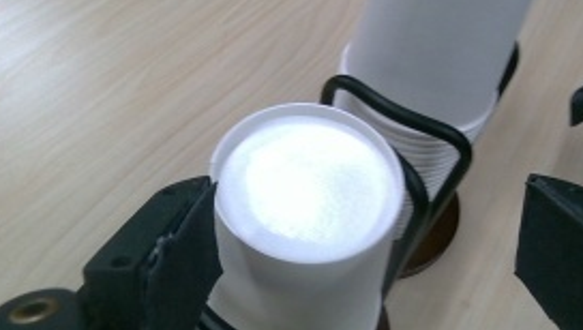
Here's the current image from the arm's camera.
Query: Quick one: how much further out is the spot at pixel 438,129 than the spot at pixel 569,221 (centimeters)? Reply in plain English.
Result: The distance from the camera to the spot at pixel 438,129 minus the distance to the spot at pixel 569,221 comes out to 9.5 cm.
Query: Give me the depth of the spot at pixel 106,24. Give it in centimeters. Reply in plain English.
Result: Measured from the camera, the spot at pixel 106,24 is 39.2 cm away.
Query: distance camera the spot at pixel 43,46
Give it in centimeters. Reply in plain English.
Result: The spot at pixel 43,46 is at a depth of 37.2 cm.
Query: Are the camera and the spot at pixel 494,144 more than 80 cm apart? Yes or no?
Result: No.
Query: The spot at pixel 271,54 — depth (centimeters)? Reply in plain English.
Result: The spot at pixel 271,54 is at a depth of 38.4 cm.
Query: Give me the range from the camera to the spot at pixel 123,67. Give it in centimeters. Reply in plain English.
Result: The distance between the lens and the spot at pixel 123,67 is 36.4 cm.
